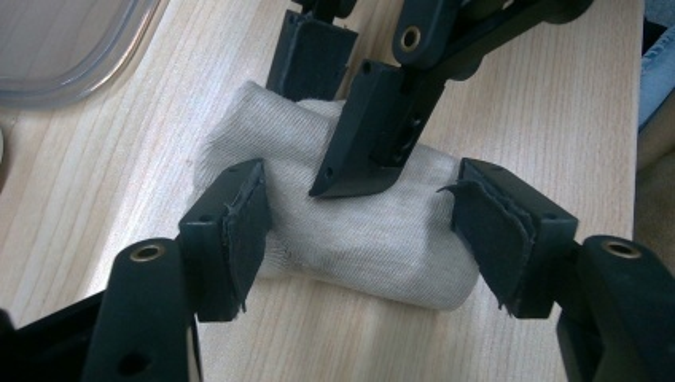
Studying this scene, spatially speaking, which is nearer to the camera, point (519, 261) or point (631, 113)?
point (519, 261)

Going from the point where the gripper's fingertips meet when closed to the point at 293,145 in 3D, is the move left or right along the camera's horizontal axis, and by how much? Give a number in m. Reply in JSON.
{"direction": "left", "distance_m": 0.022}

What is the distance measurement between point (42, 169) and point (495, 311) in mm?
171

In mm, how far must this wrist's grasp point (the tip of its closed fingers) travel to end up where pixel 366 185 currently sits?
18

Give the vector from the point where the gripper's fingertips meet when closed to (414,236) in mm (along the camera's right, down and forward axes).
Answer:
(13, 6, -12)

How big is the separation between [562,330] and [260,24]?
0.146 metres

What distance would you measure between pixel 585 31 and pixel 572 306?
129mm

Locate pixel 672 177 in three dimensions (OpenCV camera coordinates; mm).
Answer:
(158, -7, 162)

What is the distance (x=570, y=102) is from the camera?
0.132 m

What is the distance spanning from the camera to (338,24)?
0.142 meters

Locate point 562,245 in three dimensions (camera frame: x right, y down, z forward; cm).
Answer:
(4.4, 1.1, 6.7)

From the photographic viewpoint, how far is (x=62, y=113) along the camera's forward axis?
5.33 inches

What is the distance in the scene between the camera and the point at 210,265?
0.066 meters

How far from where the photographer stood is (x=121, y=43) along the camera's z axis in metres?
0.142

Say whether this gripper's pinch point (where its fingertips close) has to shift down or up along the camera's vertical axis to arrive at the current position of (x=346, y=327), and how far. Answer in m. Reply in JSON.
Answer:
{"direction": "down", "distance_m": 0.037}

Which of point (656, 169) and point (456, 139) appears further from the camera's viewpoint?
point (656, 169)

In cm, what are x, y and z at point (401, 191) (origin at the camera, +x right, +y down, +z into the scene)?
(2.0, 0.0, 10.5)

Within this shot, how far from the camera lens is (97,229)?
0.403 feet

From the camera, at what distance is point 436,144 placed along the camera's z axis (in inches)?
5.07

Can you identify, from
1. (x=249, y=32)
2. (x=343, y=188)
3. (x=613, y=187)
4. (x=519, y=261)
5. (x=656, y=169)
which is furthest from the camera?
(x=656, y=169)

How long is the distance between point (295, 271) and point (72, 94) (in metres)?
0.115

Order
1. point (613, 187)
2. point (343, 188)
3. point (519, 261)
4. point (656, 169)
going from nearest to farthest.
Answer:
1. point (519, 261)
2. point (343, 188)
3. point (613, 187)
4. point (656, 169)

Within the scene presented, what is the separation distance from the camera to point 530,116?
5.15 inches

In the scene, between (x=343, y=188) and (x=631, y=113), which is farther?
(x=631, y=113)

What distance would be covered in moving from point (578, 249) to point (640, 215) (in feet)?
0.412

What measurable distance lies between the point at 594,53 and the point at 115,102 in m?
0.193

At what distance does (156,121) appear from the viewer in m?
0.134
